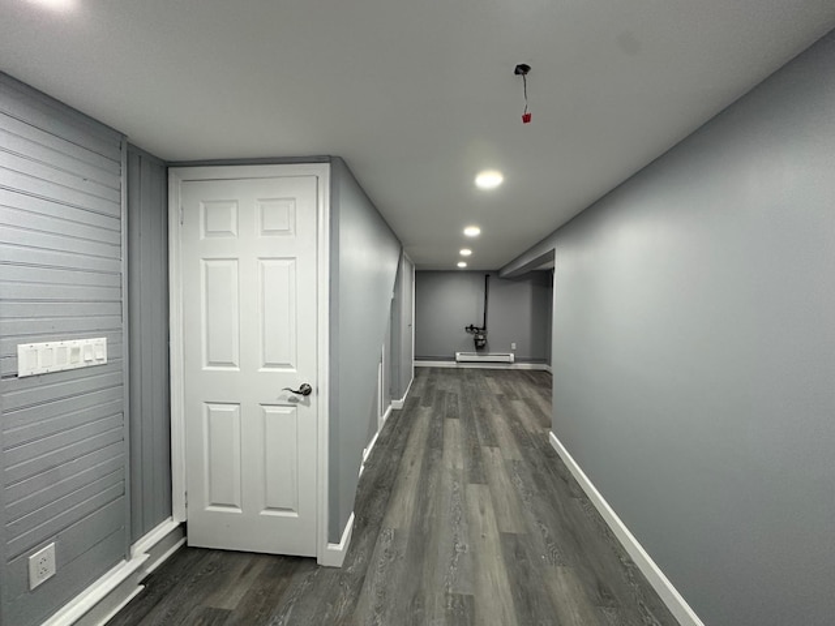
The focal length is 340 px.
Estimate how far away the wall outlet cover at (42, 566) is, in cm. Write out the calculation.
Edge pixels: (54, 542), (30, 590)
Actual size ≈ 21.1 cm
Size in the image = sqrt((54 - 30)^2 + (590 - 542)^2) = 54 px
Distance = focal length * actual size / size in the image = 340 * 21.1 / 54 = 132.9 cm
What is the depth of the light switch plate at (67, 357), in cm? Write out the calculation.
Edge pixels: (17, 361), (107, 352)
Actual size ≈ 37.2 cm
Size in the image = sqrt((107 - 17)^2 + (361 - 352)^2) = 90 px
Distance = focal length * actual size / size in the image = 340 * 37.2 / 90 = 140.5 cm
